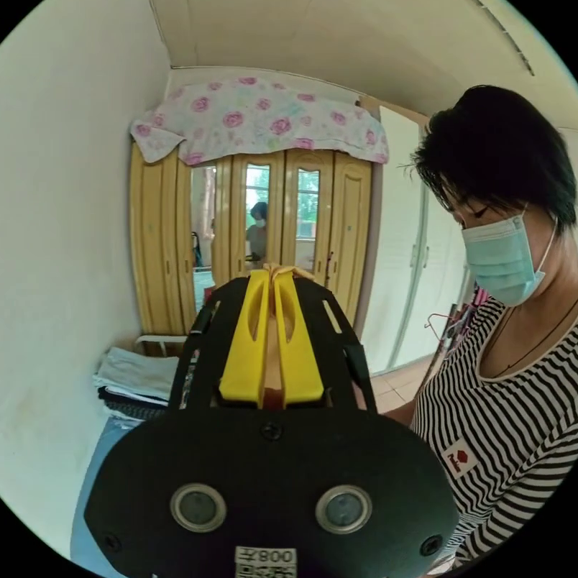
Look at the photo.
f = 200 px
Judging from the image, how far is pixel (355, 228) from pixel (169, 221)? (in centimeters) -> 195
Tell me which of pixel (272, 247) and pixel (155, 379) sits nearer to the lens. -> pixel (155, 379)
Which is the more faraway one, pixel (169, 221) or pixel (373, 239)? -> pixel (373, 239)
Estimate how far from the lens pixel (396, 239) is. (in centimeters) -> 230
How much farther than pixel (136, 274) is pixel (355, 228) from the camera? (in centimeters) -> 57
